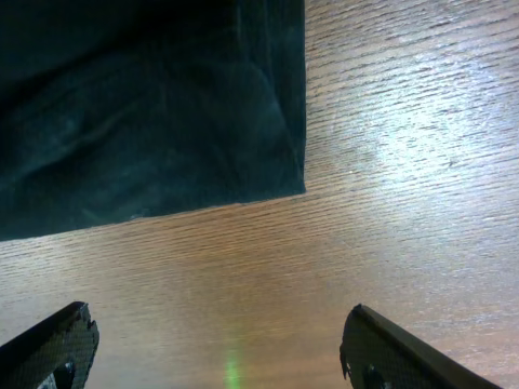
Q1. In the direction the gripper is pointing, how far off is the dark fabric at (82, 113) (mm)? Just the number.
A1. 39

Q2. I'm trying to aim at the dark fabric at (82, 113) — tell me the sideways and up/down shift. Use mm. Just the number. Use signs: + is right and up.
A2. -43, +48

